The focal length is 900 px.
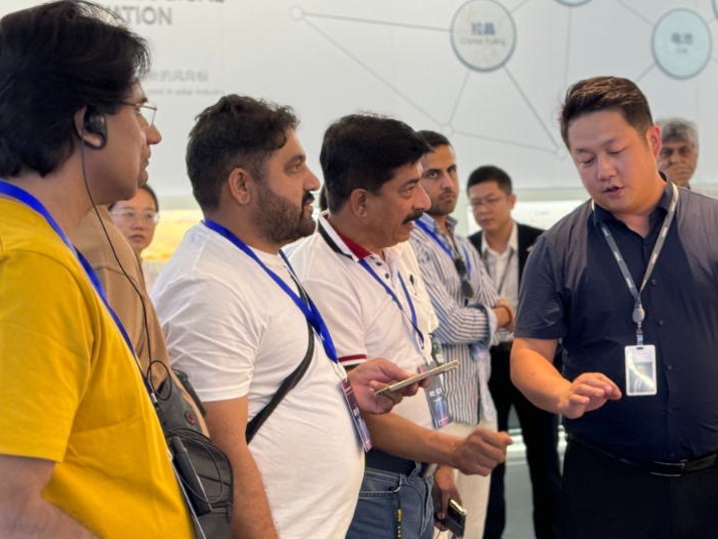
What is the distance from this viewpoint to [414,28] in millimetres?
5675

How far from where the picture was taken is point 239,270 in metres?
1.76

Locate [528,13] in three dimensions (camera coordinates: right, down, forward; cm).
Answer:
(113, -170, 588)

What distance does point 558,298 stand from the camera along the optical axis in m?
2.19

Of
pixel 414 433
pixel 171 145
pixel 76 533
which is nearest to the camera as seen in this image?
pixel 76 533

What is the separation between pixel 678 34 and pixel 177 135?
345 cm

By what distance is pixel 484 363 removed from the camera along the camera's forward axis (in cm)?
344

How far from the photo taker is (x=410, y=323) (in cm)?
230

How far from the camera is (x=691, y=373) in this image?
6.67ft

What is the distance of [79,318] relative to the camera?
3.33 feet

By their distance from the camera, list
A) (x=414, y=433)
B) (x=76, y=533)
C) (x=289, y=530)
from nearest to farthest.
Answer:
(x=76, y=533) < (x=289, y=530) < (x=414, y=433)

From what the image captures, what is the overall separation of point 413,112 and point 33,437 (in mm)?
4945

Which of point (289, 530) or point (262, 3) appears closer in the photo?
point (289, 530)

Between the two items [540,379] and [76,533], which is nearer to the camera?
[76,533]

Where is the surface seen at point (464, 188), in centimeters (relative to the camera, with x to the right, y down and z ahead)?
(71, -54, 601)

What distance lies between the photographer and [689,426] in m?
2.02

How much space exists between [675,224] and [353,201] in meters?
0.81

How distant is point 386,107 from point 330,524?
417 centimetres

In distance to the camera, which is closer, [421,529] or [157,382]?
[157,382]

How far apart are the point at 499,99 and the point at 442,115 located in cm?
42

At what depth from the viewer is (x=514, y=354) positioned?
2.20 m

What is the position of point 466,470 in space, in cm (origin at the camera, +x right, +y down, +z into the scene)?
(23, 44, 196)

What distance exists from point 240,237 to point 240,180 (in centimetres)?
12
